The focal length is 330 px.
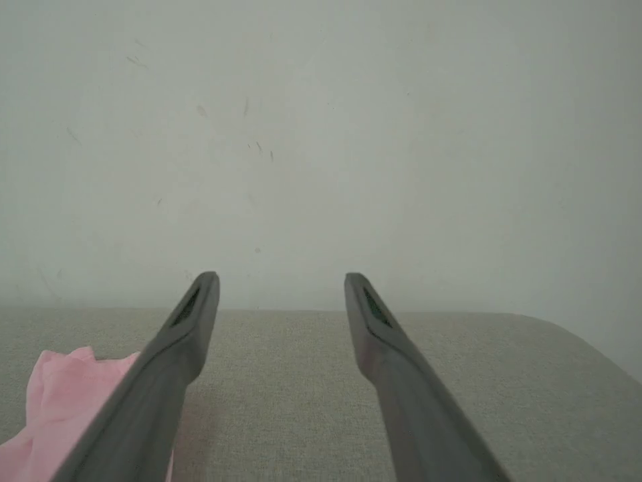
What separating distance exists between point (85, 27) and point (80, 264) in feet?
1.21

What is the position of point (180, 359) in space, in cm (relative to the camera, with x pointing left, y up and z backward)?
(3.5, -3.0, -7.9)

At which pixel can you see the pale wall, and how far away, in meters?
[285, 133], 0.477 meters

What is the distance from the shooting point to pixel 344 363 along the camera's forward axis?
0.35 m

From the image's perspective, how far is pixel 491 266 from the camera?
1.919 ft

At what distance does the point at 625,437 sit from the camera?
292mm

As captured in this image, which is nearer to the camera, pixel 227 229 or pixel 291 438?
pixel 291 438

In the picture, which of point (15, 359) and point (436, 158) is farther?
point (436, 158)

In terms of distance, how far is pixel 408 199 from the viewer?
530 mm

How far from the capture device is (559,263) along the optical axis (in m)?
0.59

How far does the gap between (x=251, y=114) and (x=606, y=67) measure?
495mm

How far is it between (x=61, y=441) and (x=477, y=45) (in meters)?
0.61

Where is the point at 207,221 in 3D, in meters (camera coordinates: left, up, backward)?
(0.184, 0.030, -0.518)

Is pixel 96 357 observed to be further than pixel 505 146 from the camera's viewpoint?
No

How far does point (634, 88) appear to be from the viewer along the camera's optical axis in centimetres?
49.3

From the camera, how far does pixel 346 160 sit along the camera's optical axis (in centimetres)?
49.9

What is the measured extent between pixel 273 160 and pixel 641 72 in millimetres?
531

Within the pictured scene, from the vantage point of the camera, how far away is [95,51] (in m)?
0.41
